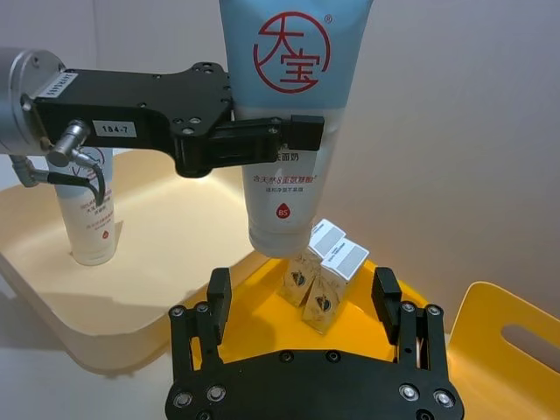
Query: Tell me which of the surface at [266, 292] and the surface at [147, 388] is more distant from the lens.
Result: The surface at [266, 292]
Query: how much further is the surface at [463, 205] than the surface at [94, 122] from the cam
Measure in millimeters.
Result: 217 mm
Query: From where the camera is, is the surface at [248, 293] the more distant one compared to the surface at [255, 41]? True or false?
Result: True
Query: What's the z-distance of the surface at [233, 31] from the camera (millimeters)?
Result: 164 mm
